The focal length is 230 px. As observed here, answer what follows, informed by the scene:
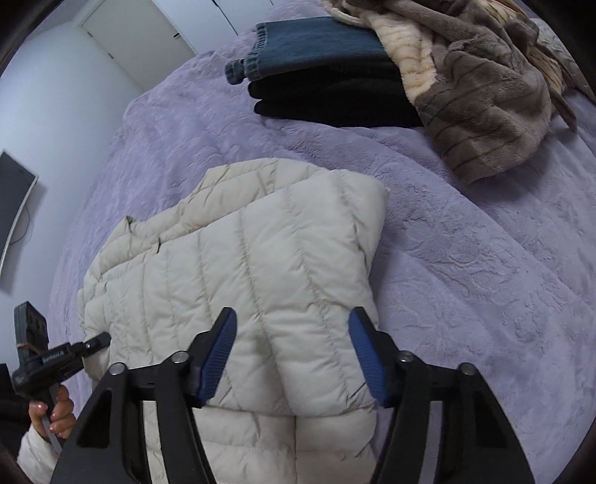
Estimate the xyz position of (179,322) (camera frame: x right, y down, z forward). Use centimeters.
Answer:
(-10.3, 6.3, 18.5)

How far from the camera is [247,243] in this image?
174 mm

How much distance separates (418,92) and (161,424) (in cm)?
30.2

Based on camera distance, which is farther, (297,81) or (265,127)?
(265,127)

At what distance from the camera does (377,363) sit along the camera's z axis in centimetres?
7.5

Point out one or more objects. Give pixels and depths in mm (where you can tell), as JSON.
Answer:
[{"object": "fleece", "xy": [480, 93]}, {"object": "jacket", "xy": [238, 276], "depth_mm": 171}]

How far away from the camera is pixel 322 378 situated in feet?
0.455

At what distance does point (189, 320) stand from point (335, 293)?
129mm

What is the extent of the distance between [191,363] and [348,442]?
0.123 m

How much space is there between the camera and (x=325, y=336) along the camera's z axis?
14.3 centimetres

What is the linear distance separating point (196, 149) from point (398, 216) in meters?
0.323

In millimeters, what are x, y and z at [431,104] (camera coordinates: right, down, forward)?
(133, -143, 153)

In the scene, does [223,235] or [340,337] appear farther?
[223,235]

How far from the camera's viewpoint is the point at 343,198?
0.156 m

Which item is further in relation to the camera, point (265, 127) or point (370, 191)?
point (265, 127)

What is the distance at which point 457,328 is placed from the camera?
13.0 cm

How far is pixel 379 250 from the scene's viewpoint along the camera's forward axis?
17.9 centimetres

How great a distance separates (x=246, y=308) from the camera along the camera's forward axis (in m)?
0.164
